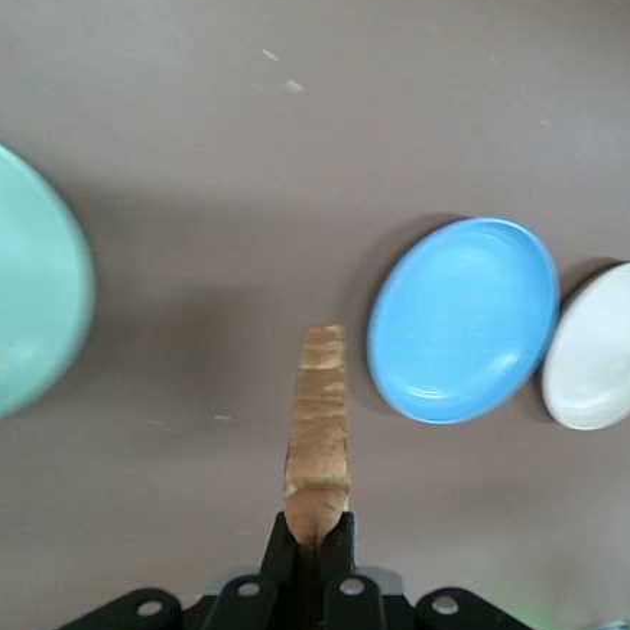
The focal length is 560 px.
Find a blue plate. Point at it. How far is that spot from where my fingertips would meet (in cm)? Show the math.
Where the fingertips would meet: at (313, 544), depth ≈ 16.4 cm
Blue plate: at (467, 305), depth ≈ 51.3 cm
Ahead = object depth − fingertip depth = 51.3 − 16.4 = 34.9 cm
Right of the fingertips ≈ 11.9 cm
Down from the fingertips ≈ -8.7 cm
Total distance = √(ahead² + right² + down²) = √(34.9² + 11.9² + (-8.7)²) = 37.9 cm
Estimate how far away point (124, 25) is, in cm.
34.1
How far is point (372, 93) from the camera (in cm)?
41.8
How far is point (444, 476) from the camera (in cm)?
60.0
